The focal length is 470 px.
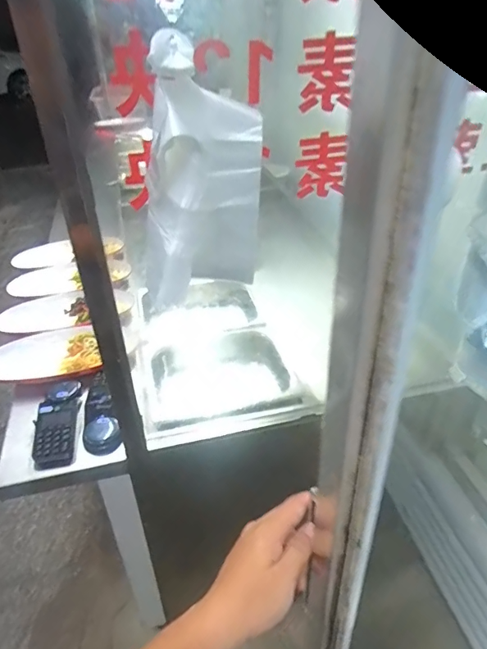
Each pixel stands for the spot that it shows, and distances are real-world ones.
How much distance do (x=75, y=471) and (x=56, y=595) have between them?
2.693 ft

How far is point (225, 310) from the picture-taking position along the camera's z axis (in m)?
1.384

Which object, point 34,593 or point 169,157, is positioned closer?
point 169,157

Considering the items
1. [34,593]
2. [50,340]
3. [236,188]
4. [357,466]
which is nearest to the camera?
[357,466]

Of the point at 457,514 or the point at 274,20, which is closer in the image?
the point at 274,20

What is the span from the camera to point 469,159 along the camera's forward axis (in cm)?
68.1

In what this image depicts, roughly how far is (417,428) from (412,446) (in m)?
0.056

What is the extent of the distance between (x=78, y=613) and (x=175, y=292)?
4.011 feet

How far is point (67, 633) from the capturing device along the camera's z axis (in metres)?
1.324

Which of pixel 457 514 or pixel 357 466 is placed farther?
pixel 457 514

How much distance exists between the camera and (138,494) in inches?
37.24

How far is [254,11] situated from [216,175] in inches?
7.13

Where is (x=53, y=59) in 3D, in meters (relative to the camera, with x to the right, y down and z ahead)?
(-0.210, -0.294, 0.517)

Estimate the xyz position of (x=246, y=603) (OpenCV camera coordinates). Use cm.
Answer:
(0.2, 22.5, 37.7)

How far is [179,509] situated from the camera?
3.307ft

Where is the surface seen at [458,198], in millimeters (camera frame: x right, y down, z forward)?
(326, -191, 708)

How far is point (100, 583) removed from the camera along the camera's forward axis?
1.413 m

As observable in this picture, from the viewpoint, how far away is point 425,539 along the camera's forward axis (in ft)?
4.027

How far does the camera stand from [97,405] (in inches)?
36.91

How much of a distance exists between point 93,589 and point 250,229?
1.290 meters

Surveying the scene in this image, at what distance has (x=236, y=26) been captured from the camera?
20.47 inches

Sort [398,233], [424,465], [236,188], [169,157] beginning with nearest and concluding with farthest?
[398,233] < [169,157] < [236,188] < [424,465]

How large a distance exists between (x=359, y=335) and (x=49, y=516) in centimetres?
166.7
